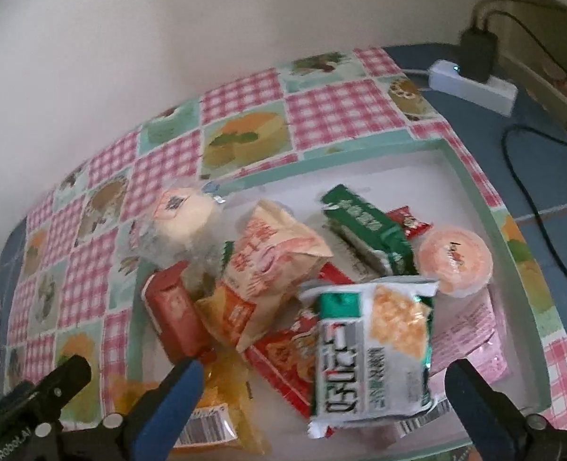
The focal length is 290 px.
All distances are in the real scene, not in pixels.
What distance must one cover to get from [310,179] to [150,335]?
0.202 metres

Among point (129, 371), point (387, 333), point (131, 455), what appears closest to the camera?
point (131, 455)

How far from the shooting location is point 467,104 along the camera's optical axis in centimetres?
28.8

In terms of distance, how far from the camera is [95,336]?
10.28 inches

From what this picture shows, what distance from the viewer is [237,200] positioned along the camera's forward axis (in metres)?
0.277

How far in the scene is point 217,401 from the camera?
155 mm

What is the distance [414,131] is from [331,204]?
0.516ft

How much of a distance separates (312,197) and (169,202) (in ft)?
0.410

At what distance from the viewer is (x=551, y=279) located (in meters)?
0.154

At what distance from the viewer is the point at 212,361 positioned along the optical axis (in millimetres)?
177

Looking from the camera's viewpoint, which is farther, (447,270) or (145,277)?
(145,277)

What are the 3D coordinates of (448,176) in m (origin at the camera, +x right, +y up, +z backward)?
(0.144, 0.053, -0.225)

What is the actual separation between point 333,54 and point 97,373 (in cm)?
53.1

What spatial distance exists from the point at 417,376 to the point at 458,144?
0.249 metres

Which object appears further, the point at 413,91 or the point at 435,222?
the point at 413,91

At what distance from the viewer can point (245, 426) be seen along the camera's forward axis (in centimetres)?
15.5

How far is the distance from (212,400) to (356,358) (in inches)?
3.99

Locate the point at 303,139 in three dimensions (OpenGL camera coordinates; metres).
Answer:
(0.020, 0.102, -0.314)

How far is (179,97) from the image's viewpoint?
0.466 metres

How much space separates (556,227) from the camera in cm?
17.3

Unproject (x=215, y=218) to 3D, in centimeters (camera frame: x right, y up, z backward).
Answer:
(-5.6, 1.1, -23.8)

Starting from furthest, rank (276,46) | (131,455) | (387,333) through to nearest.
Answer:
1. (276,46)
2. (387,333)
3. (131,455)
